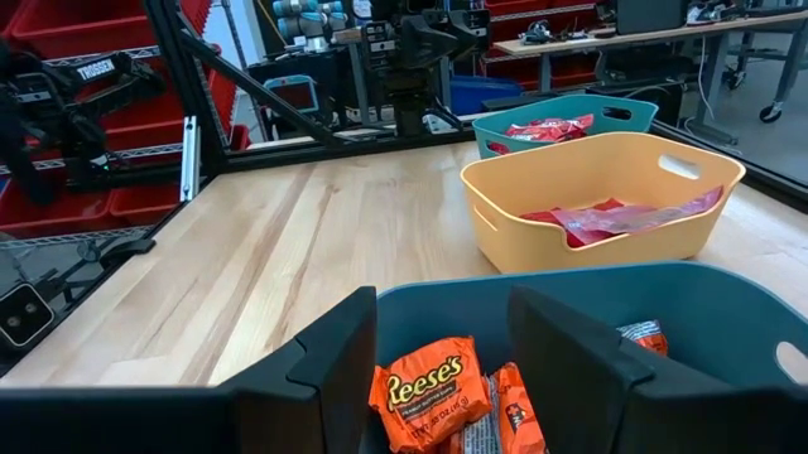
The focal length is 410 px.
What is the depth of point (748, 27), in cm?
262.4
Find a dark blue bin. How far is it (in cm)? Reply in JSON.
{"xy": [475, 90], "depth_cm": 289.3}
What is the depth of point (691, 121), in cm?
309.4
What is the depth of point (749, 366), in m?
0.199
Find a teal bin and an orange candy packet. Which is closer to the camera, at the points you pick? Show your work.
Teal bin: at (624, 115), depth ~ 55.1 cm
Orange candy packet: at (427, 390), depth ~ 21.1 cm
Comparison: 21.1 < 55.1
Answer: orange candy packet
